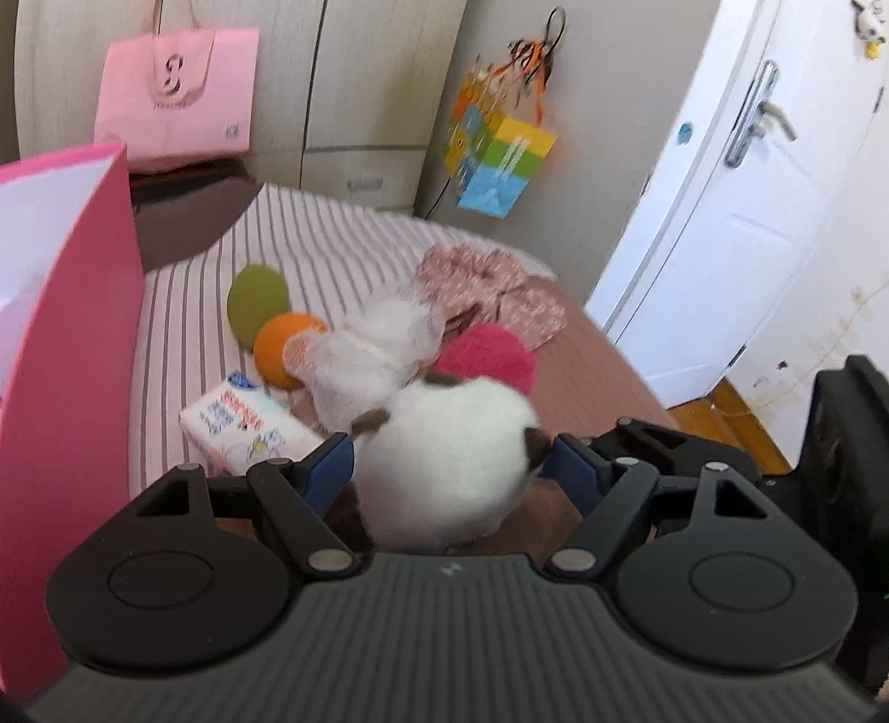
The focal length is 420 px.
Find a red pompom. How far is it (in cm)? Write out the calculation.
Location: (486, 350)
Opposite edges: (449, 344), (535, 364)
Span in pixels = √((535 - 449)² + (364 - 344)²) = 88 px
Actual span ≈ 5.1 cm
Distance from the camera = focal length × actual span / span in pixels = 420 × 5.1 / 88 = 24.3 cm
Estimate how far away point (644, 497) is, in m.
0.08
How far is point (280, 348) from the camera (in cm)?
19.6
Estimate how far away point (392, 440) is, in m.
0.14
